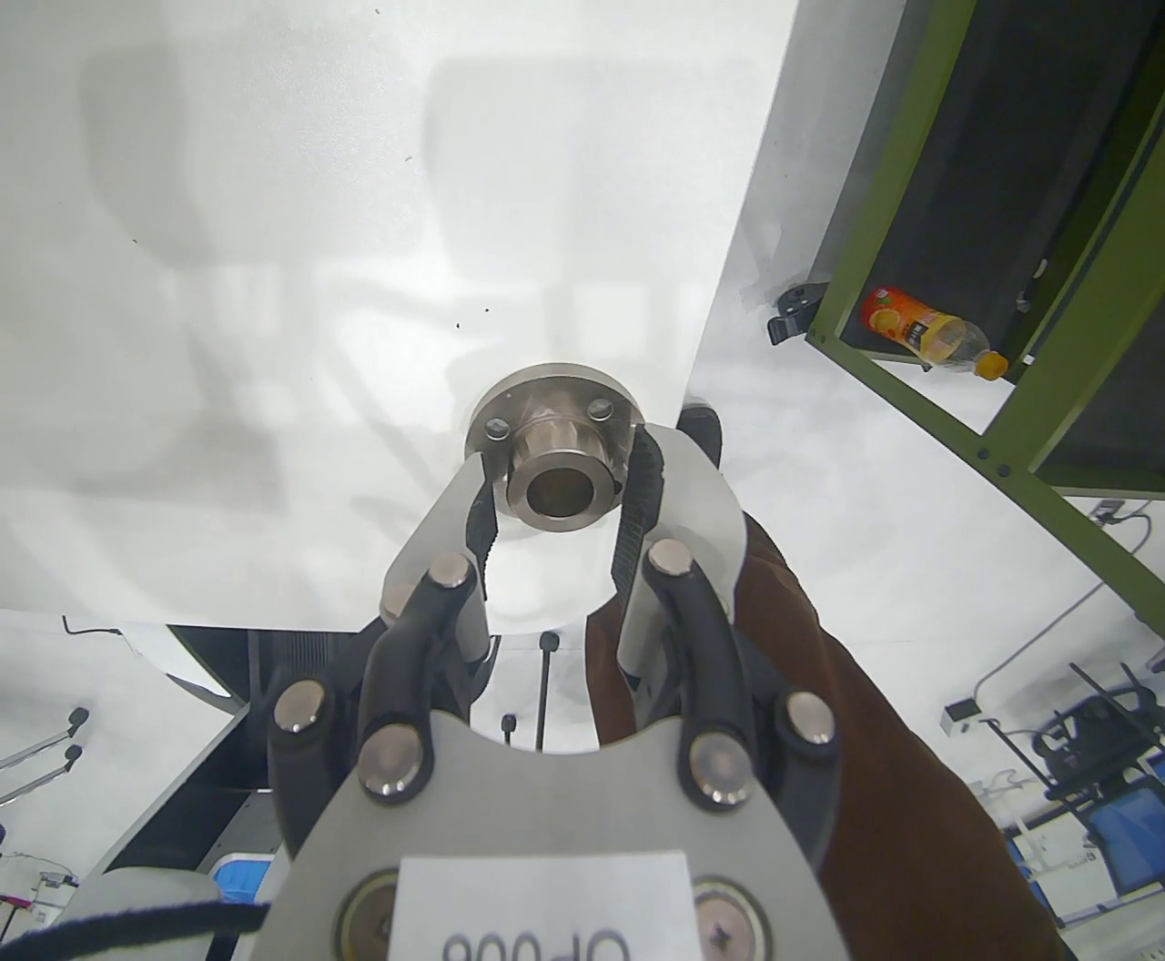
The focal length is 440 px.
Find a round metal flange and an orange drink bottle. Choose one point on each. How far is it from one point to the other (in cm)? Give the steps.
Round metal flange: pixel (555, 455), depth ≈ 11.3 cm
Orange drink bottle: pixel (928, 331), depth ≈ 52.2 cm
Offset across the image ≈ 48.9 cm
Depth offset = 52.2 - 11.3 = 40.9 cm
Distance = sqrt(offset across the image^2 + depth offset^2) = sqrt(48.9^2 + 40.9^2) = 63.7 cm
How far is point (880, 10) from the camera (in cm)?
48.3
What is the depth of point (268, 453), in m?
0.131
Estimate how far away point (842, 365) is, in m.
0.569
